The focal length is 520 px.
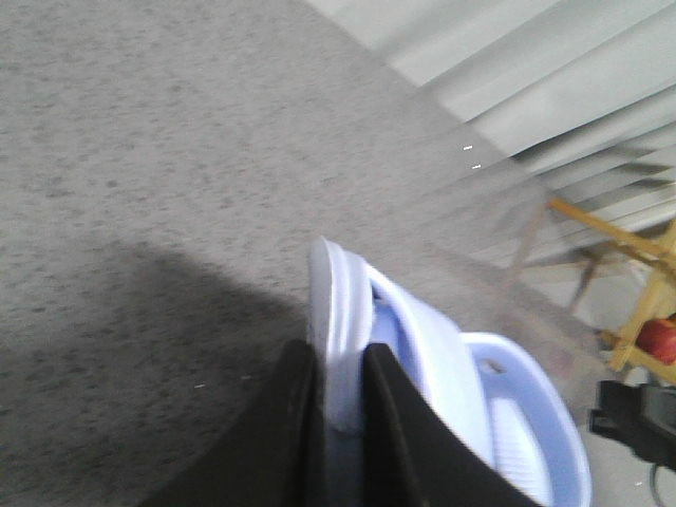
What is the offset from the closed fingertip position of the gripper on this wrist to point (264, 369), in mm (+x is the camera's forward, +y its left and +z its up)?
(148, 37, -36)

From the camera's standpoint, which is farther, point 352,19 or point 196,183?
point 352,19

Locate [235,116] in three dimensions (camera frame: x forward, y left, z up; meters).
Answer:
(0.316, 0.063, 0.070)

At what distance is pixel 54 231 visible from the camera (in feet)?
0.668

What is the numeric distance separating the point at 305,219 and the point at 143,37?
138 mm

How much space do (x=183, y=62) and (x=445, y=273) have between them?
0.297 meters

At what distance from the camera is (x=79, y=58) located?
0.792 feet

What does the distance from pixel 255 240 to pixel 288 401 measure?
21.1 cm

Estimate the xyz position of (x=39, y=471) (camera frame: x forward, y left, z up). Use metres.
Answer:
(0.172, 0.098, -0.078)

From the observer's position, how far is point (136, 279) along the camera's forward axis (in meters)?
0.225

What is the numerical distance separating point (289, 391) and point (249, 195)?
0.222 m

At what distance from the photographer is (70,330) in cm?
19.6

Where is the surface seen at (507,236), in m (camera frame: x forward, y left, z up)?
(0.676, -0.219, -0.004)

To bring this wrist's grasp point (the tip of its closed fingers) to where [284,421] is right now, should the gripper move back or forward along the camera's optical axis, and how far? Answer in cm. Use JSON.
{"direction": "back", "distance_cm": 3.6}

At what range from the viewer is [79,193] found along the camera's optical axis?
21.8 cm

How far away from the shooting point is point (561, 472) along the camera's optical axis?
22.8 cm

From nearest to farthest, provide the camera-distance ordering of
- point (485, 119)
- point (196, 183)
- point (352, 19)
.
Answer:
point (196, 183), point (352, 19), point (485, 119)

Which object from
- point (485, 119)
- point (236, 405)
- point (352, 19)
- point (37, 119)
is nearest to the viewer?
point (37, 119)

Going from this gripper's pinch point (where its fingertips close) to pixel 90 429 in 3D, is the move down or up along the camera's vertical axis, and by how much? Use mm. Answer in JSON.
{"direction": "down", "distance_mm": 38}

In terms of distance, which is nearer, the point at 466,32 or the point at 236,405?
the point at 236,405

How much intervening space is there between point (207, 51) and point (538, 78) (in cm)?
46.6

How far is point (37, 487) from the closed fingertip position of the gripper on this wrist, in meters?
0.121

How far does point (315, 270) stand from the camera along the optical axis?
12.5cm

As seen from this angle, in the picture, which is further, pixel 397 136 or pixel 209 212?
pixel 397 136

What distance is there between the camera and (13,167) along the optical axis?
200 millimetres

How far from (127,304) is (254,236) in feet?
0.295

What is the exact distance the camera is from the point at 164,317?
0.229m
